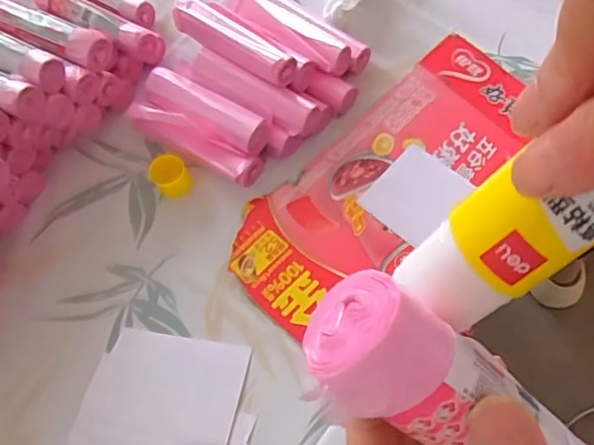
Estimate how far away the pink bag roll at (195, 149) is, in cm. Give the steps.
Opposite edges: (128, 107), (259, 176)
Actual span: about 13.0 cm
Span in the image = sqrt((259 - 128)^2 + (176 - 107)^2) = 148 px
Focal length: about 580 px
Distance = focal length * actual span / span in the image = 580 * 13.0 / 148 = 50.9 cm
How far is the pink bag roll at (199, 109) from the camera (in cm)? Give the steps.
Opposite edges: (147, 77), (267, 143)
Actual span: about 12.3 cm
Span in the image = sqrt((267 - 147)^2 + (143 - 77)^2) = 137 px
Distance = focal length * actual span / span in the image = 580 * 12.3 / 137 = 52.1 cm
